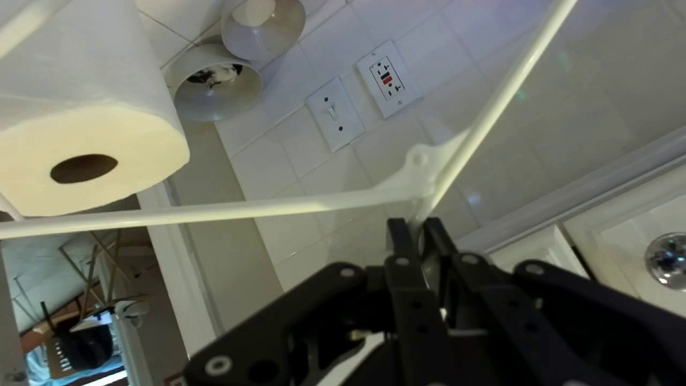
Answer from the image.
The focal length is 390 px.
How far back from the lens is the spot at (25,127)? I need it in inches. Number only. 9.7
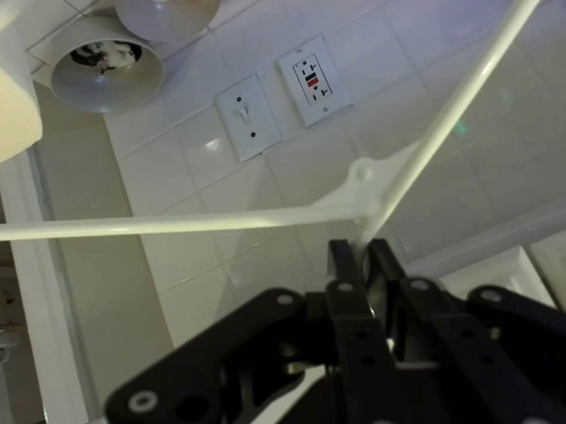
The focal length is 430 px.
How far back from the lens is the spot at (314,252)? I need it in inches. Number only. 22.0
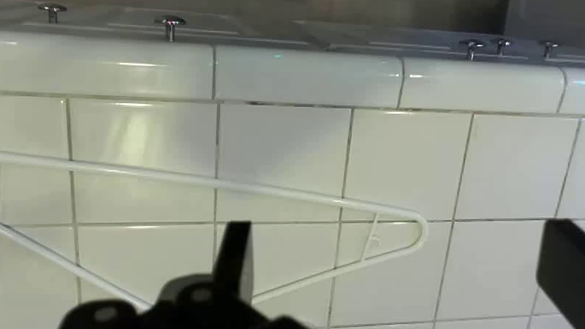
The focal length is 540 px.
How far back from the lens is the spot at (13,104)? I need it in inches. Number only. 15.6
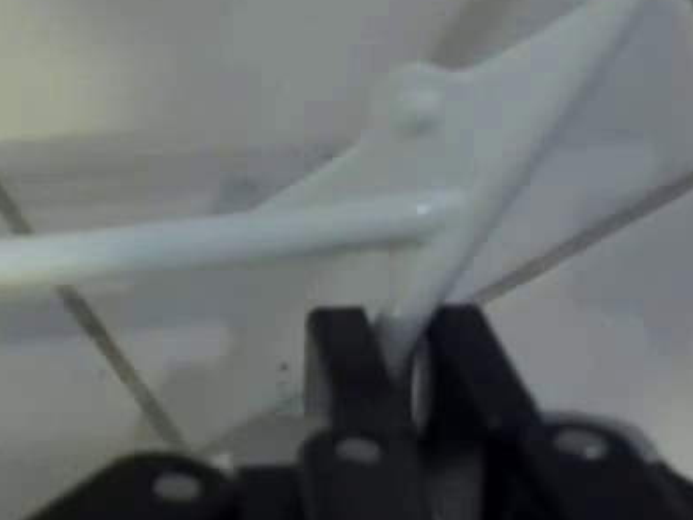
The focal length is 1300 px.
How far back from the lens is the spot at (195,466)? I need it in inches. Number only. 4.8
